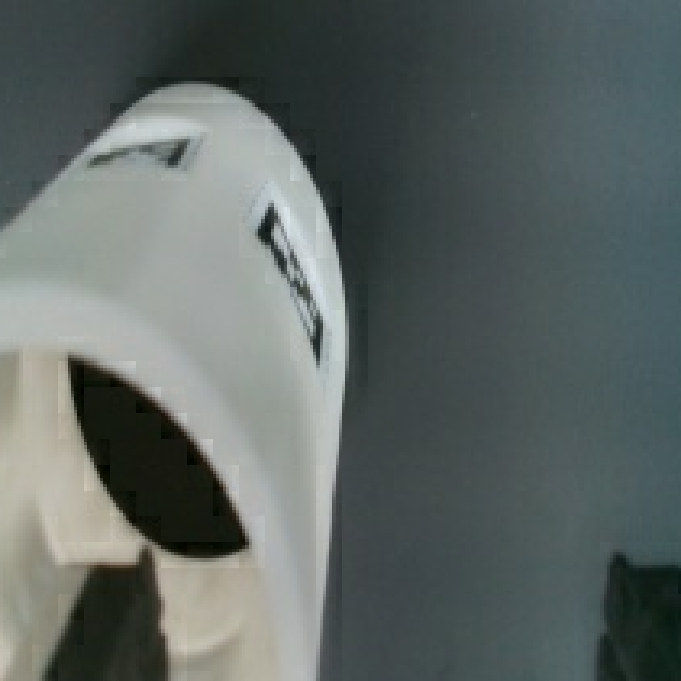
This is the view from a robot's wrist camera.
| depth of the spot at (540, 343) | 16.9 cm |
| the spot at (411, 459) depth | 17.1 cm |
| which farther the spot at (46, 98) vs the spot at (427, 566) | The spot at (427, 566) |
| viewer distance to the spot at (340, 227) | 15.9 cm |
